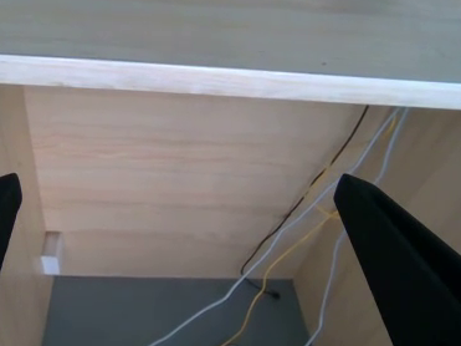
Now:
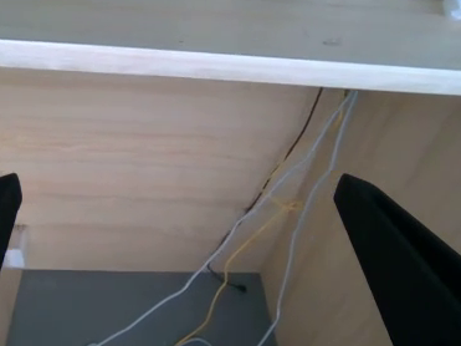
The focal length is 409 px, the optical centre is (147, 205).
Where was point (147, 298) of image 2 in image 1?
[181, 305]
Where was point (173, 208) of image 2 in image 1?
[211, 215]
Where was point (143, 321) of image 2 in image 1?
[178, 329]
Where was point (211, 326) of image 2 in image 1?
[247, 334]
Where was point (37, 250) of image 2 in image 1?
[73, 257]
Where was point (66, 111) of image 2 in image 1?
[111, 119]
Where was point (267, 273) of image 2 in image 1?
[303, 280]
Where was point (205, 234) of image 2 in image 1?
[241, 241]
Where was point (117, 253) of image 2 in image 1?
[151, 260]
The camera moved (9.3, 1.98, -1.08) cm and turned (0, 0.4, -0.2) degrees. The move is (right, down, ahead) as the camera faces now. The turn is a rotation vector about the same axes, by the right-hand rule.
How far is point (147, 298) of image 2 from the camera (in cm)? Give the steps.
Same point in image 1: (181, 305)
Lens distortion: small
With the camera's turn undone = (181, 305) rotated by (0, -0.4, 0.2) degrees = (178, 305)
Shift in x = 178 - 147 = 31 px
Pixels from centre = 178 - 147 = 31 px
Depth = (focal length * move right - pixels from centre * move ahead) / shift = (409 * 9.3 - 31 * (-1.08)) / 31 = (3803.7 - (-33.48)) / 31 = 3837.18 / 31 = 123.8 cm
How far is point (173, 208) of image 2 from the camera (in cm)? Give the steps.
Same point in image 1: (211, 215)
Lens distortion: small
With the camera's turn undone = (211, 215) rotated by (0, -0.4, 0.2) degrees = (208, 215)
Shift in x = 208 - 173 = 35 px
Pixels from centre = 208 - 147 = 61 px
Depth = (focal length * move right - pixels from centre * move ahead) / shift = (409 * 9.3 - 61 * (-1.08)) / 35 = (3803.7 - (-65.88)) / 35 = 3869.58 / 35 = 110.6 cm
